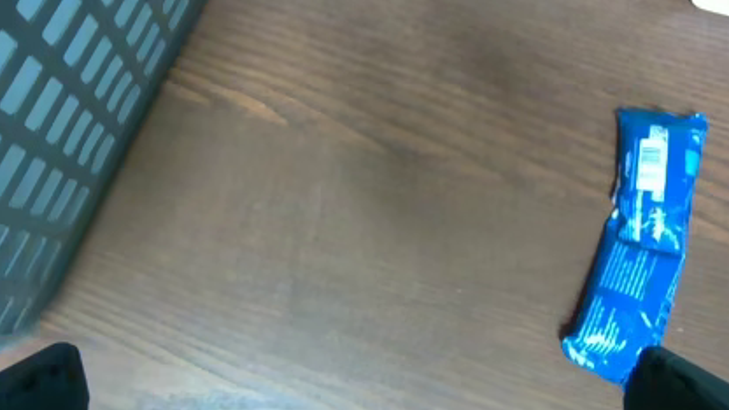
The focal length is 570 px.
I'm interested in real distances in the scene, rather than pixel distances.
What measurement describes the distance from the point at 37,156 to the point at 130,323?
5.86 inches

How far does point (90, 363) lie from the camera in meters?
0.380

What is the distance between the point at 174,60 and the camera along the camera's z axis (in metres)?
0.427

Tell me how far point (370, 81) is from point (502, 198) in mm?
130

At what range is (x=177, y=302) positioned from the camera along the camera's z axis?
389mm

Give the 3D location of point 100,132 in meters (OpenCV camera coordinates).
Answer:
(-0.159, -0.044, 0.338)

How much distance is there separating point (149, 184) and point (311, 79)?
14.1 centimetres

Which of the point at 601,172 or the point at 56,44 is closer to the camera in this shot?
the point at 56,44

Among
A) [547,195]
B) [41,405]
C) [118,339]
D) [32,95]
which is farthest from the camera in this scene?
[547,195]

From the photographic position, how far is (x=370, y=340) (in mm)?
387

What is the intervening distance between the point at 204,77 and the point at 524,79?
24.3 cm

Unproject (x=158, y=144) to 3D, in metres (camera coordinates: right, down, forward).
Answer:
(-0.151, -0.045, 0.412)

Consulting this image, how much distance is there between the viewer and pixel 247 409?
0.376 m

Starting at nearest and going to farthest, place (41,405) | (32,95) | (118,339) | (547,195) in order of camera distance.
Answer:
1. (41,405)
2. (32,95)
3. (118,339)
4. (547,195)

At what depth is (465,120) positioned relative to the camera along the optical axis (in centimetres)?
42.3

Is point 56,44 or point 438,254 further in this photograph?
point 438,254

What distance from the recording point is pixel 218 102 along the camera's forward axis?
1.380 feet

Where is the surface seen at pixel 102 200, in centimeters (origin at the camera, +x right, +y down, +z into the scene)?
(-18.7, -0.3, 40.2)

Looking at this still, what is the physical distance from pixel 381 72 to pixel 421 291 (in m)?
0.165

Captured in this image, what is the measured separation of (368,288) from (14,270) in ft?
0.702

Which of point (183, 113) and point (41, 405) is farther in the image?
point (183, 113)

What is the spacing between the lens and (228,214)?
1.323 feet

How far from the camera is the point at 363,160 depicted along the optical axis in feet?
1.357
